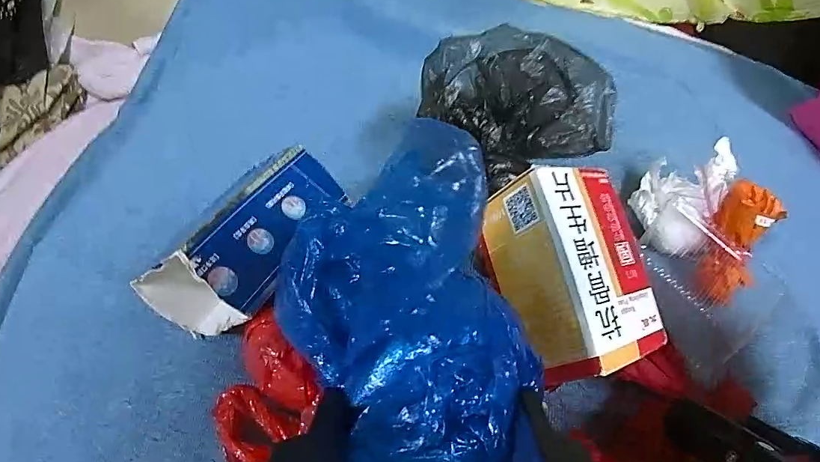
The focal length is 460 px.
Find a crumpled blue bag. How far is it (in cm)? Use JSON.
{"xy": [403, 293], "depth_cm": 12.6}
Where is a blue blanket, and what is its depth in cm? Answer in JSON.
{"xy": [216, 83], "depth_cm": 32.6}
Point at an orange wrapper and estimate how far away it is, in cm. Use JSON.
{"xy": [744, 225], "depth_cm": 20.2}
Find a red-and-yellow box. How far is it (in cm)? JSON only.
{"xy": [571, 266], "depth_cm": 15.8}
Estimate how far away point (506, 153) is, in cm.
21.7
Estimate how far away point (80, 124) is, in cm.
32.7
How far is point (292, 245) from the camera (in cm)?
13.6
